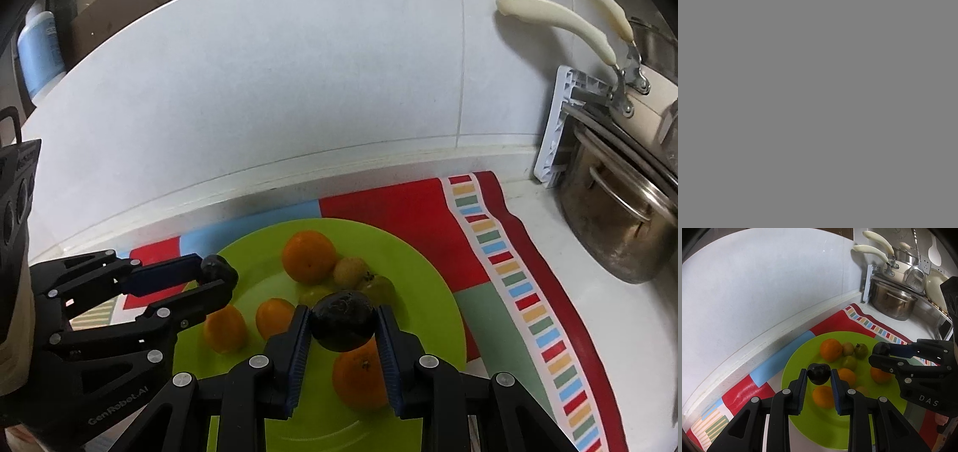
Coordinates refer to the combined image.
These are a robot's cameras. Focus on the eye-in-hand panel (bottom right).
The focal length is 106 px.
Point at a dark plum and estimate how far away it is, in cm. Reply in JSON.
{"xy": [819, 373], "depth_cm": 11.3}
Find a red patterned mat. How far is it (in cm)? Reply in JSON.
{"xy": [834, 324], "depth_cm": 25.7}
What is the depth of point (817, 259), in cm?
16.2
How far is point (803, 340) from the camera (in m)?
0.215
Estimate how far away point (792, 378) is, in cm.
15.8
